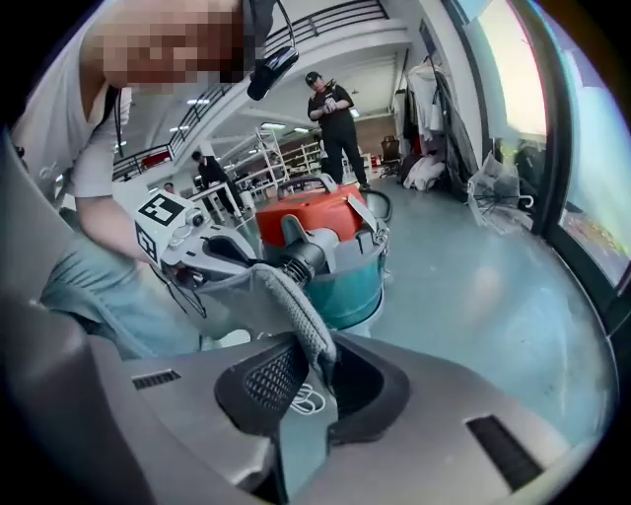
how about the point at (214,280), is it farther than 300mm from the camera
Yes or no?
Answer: No
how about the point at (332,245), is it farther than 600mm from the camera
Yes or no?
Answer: No
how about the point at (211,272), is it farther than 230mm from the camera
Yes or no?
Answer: No
